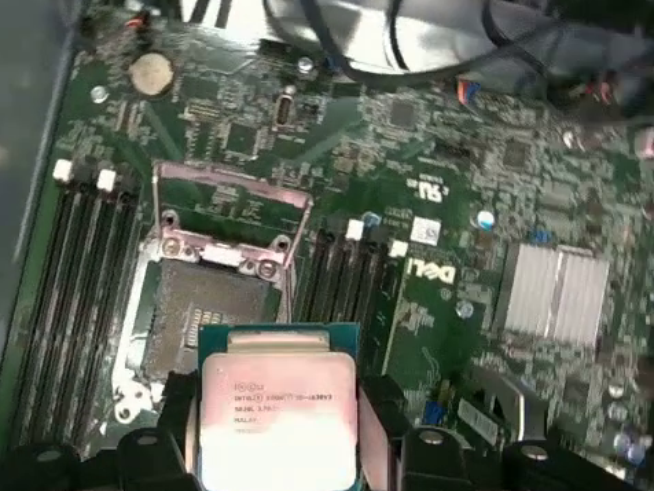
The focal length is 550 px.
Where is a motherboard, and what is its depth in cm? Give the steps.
Position in the image: (230, 184)
Edges: (34, 225), (646, 346)
Size in the image = sqrt((646 - 34)^2 + (346 - 225)^2) = 624 px
True size: about 30.4 cm
Distance = focal length * true size / size in the image = 550 * 30.4 / 624 = 26.8 cm
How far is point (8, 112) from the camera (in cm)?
21.9
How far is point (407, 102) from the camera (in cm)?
26.8
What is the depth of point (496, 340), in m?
0.263
